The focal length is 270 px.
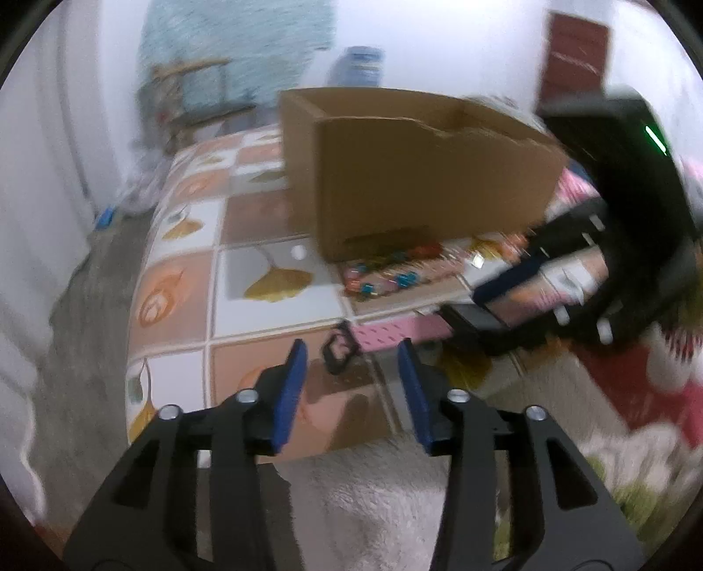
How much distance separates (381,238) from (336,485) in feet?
0.596

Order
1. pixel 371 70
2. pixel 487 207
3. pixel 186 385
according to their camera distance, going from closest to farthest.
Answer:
pixel 186 385 → pixel 487 207 → pixel 371 70

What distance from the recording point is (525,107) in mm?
2032

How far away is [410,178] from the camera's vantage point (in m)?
0.183

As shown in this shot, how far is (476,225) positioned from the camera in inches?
9.36

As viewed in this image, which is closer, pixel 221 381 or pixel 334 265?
pixel 221 381

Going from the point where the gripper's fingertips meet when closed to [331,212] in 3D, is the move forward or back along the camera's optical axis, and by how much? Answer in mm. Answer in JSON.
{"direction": "forward", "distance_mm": 55}

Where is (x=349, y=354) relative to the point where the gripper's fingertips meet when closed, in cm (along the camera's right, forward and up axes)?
(-0.2, 1.7, -0.7)

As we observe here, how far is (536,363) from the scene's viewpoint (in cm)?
16.8

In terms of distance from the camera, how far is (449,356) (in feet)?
0.552

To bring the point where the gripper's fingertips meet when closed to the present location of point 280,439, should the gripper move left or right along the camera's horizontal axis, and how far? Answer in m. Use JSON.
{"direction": "left", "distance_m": 0.022}

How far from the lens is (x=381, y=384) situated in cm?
15.0

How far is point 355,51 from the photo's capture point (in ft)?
4.166

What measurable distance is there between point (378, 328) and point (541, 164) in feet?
0.728

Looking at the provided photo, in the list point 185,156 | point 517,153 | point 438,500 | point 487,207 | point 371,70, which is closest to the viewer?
point 438,500

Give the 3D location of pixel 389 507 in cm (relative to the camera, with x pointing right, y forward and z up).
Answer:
(2.0, 11.0, -12.7)

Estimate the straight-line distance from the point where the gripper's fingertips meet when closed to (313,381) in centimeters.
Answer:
3.8

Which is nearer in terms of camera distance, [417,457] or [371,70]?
[417,457]

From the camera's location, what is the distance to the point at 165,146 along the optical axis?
1203 millimetres

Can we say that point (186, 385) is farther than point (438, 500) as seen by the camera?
Yes

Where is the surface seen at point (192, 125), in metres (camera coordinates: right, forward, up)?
(-0.690, 0.864, 0.664)

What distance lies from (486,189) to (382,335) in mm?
155

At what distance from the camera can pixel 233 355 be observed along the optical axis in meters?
0.154

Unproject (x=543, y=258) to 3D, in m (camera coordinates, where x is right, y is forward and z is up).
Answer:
(0.124, 0.144, 0.014)

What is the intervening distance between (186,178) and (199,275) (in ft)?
0.766

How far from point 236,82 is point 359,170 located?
1831 millimetres

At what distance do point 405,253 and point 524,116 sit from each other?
751mm
